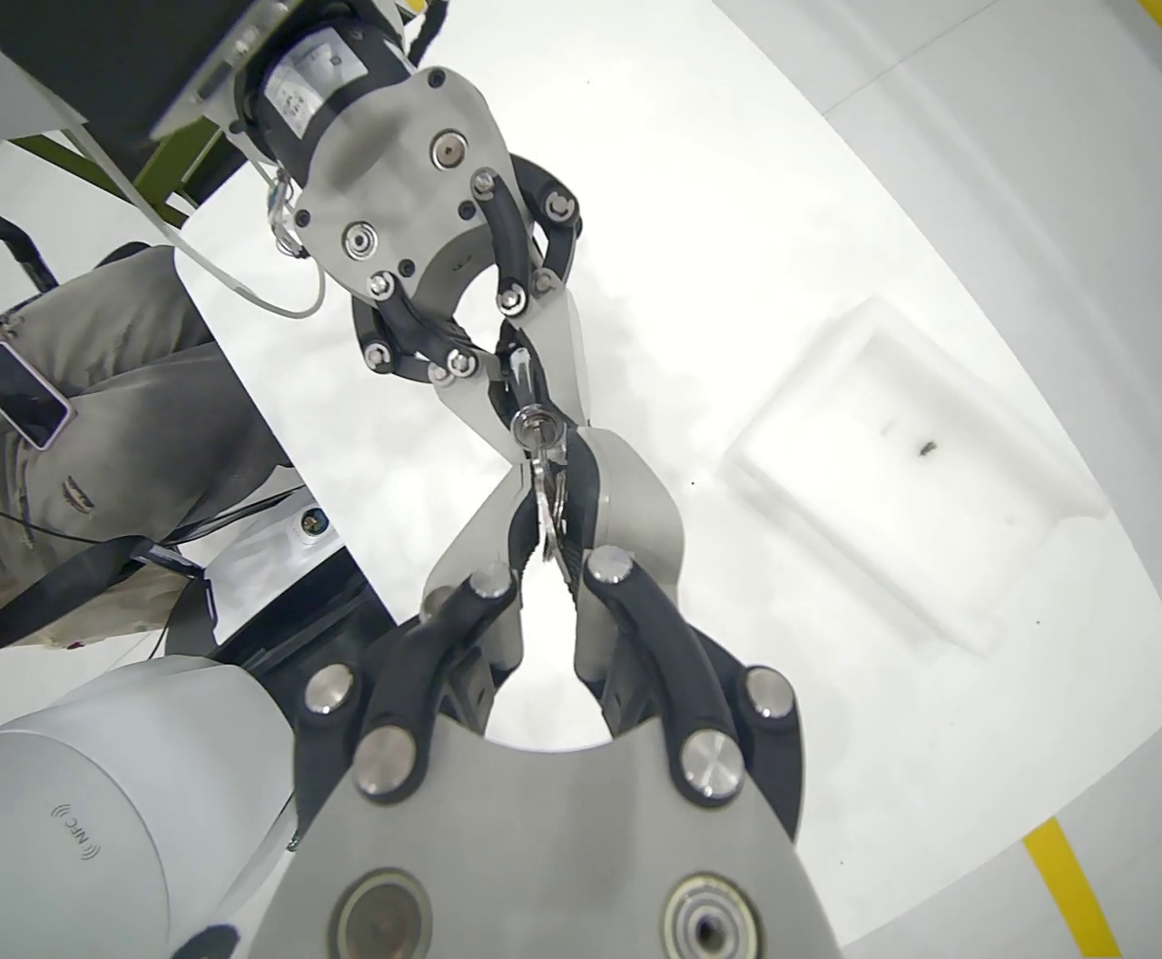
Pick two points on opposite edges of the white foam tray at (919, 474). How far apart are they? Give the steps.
True span ≈ 19.1 cm
Opposite edges: (836, 573), (992, 388)
Span in the image = √((992 − 836)² + (573 − 388)²) = 242 px
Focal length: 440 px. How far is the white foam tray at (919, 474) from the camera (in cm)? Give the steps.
Distance from the camera = focal length × true span / span in the image = 440 × 19.1 / 242 = 34.7 cm
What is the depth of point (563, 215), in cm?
14.1
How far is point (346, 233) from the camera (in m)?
0.139
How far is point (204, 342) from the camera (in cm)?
58.9
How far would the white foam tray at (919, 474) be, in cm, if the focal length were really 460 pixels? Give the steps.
Distance from the camera = focal length × true span / span in the image = 460 × 19.1 / 242 = 36.3 cm
